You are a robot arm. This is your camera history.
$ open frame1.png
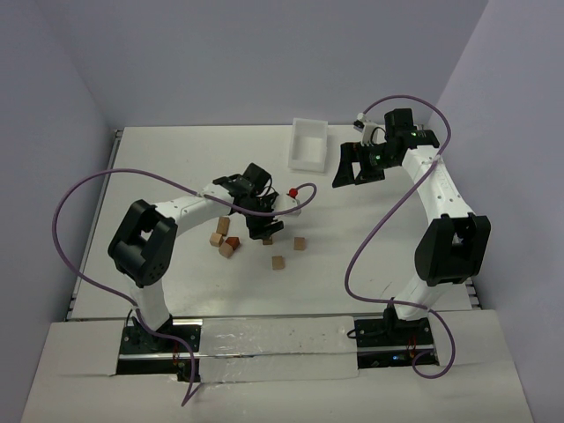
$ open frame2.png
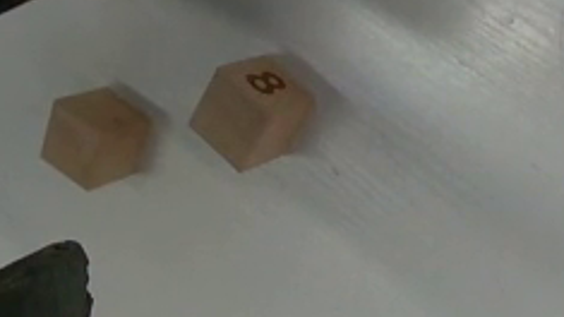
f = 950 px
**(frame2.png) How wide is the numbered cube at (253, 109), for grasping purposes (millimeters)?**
48 mm

